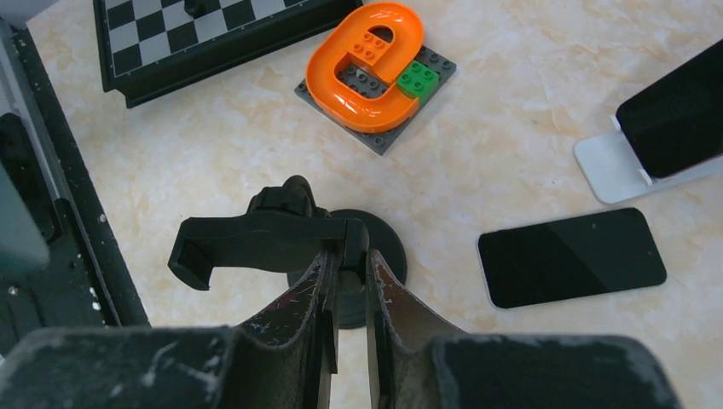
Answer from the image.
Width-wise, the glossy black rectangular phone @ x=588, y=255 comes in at 7 centimeters.
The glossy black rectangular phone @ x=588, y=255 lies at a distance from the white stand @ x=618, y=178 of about 8 centimeters.
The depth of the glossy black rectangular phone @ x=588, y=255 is 32 centimeters.
